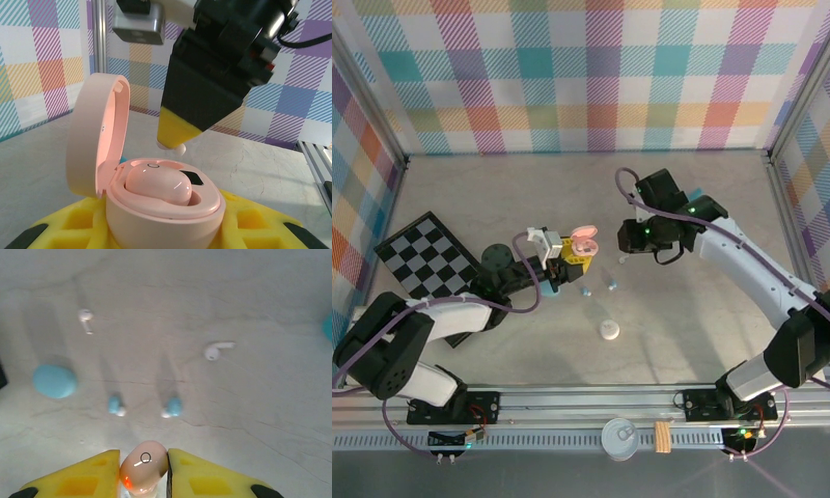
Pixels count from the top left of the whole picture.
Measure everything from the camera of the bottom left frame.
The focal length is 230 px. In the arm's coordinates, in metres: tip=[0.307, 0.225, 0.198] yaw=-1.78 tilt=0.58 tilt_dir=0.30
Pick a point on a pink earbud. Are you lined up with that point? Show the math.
Pink earbud: pixel (143, 465)
Spot straight below the gripper: (143, 462)
Offset right in the picture ≈ 0.003 m
Offset up in the picture ≈ 0.002 m
Picture right, in the arm's axes = (cos(yaw), sin(yaw)) = (cos(-1.78), sin(-1.78)) = (-0.208, -0.978)
Picture up, in the arm's axes = (-sin(yaw), cos(yaw)) = (0.978, -0.208)
Move = offset right × picture right + offset up × picture up = 0.003 × (-0.208, -0.978) + 0.002 × (0.978, -0.208) = (0.001, -0.003) m
Target = tip + move = (0.307, 0.225) + (0.001, -0.003) = (0.308, 0.222) m
Distance to move = √(0.001² + (-0.003)²) = 0.003 m
Lined up (within 0.02 m)? 0.003 < 0.02, so yes
